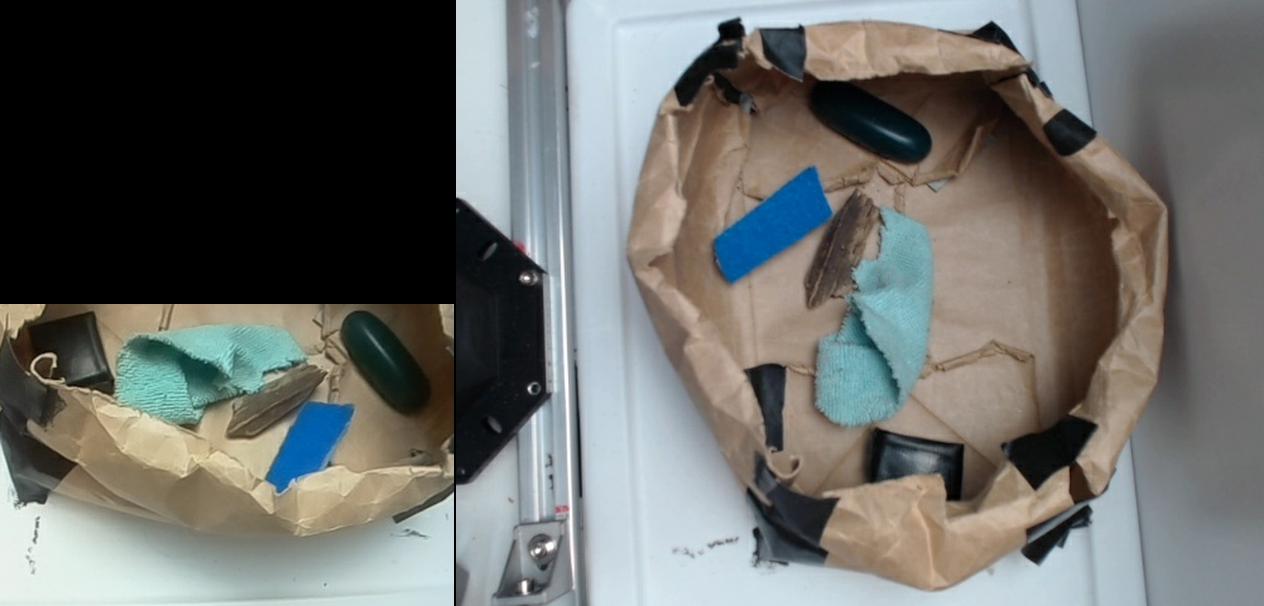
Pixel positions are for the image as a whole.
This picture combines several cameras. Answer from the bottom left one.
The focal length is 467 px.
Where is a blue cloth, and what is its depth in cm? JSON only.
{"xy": [201, 362], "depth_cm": 26.5}
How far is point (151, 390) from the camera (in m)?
0.261
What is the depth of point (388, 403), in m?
0.288
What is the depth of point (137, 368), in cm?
25.9
